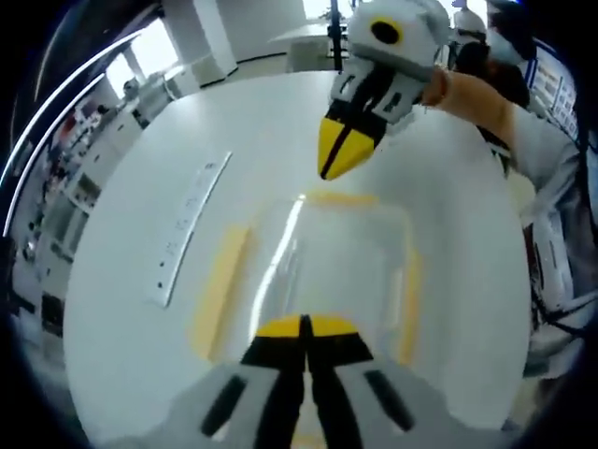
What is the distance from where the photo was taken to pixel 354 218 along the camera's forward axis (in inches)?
9.74

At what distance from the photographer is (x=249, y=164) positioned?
32.6cm

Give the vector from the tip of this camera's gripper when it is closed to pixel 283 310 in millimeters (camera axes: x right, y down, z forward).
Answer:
(-19, 44, 81)

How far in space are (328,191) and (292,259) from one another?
109mm

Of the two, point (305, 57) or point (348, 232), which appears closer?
point (348, 232)

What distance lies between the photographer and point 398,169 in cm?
27.7

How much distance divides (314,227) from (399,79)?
197 mm

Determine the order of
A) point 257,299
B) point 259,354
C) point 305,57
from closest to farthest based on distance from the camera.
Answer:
point 259,354 → point 257,299 → point 305,57

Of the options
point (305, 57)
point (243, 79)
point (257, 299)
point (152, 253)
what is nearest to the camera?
point (257, 299)

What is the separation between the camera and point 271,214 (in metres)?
0.268

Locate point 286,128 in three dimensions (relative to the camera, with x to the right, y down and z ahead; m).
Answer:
(-0.033, -0.195, 0.364)

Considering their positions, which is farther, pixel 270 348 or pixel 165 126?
pixel 165 126

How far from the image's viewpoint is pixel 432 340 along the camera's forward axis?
0.160 metres

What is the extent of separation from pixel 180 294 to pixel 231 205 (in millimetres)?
154

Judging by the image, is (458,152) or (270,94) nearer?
(458,152)

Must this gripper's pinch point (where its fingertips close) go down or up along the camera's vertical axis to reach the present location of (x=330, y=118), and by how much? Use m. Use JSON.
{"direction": "up", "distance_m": 0.142}

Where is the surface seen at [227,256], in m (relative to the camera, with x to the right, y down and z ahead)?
(-0.100, 0.042, 0.247)

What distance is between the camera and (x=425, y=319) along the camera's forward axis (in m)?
0.174

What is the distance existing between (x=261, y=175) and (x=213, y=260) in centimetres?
15.2

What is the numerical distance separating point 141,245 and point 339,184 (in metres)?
0.371

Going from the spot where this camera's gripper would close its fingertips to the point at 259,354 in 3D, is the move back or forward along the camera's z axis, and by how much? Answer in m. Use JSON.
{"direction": "back", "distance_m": 0.060}

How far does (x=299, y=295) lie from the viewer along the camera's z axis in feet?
0.694

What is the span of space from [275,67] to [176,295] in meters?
4.117

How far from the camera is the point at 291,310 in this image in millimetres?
205

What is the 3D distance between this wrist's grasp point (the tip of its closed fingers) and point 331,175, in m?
0.099

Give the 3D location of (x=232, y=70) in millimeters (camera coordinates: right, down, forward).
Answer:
(-1582, -3471, 3195)

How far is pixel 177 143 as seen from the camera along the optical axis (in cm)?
42.7
